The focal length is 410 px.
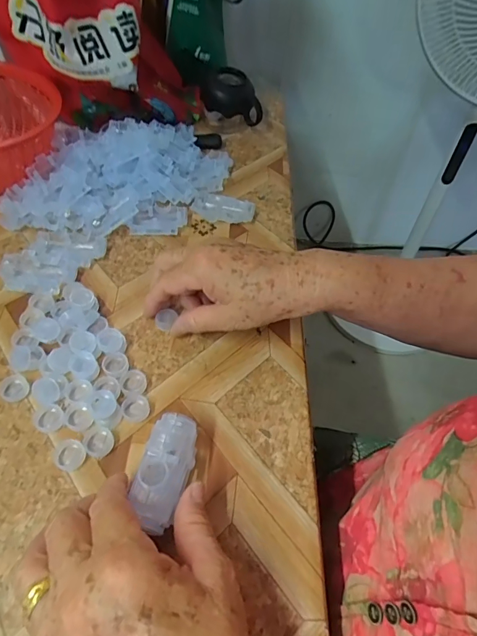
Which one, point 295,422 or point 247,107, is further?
point 247,107

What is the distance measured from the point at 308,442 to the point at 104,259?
0.27m

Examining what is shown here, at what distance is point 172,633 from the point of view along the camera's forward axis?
6.63 inches

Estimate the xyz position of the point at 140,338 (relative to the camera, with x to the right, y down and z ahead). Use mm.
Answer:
(-86, 18, 357)

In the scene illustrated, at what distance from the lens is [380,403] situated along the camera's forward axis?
1214mm

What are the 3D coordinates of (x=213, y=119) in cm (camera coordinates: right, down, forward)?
(-4.0, -31.6, 64.4)

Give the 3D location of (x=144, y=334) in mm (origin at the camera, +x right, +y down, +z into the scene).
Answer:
(-83, 15, 359)

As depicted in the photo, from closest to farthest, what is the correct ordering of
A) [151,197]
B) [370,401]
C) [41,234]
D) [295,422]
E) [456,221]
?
1. [295,422]
2. [41,234]
3. [151,197]
4. [370,401]
5. [456,221]

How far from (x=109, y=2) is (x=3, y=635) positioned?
1.821 ft

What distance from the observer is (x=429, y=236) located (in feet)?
4.94

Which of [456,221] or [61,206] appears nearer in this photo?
[61,206]

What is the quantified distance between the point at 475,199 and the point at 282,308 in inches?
48.66

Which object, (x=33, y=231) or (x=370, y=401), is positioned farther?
(x=370, y=401)

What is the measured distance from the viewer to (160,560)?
189mm

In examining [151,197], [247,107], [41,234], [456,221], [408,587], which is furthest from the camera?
[456,221]

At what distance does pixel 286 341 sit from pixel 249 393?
0.06m

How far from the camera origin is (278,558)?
253 mm

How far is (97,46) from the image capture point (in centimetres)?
43.7

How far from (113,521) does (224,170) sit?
43.3 centimetres

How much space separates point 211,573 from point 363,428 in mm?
1153

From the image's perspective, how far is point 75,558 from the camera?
0.631ft

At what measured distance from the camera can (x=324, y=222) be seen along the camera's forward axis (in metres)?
1.78

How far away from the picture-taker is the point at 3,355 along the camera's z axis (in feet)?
1.11
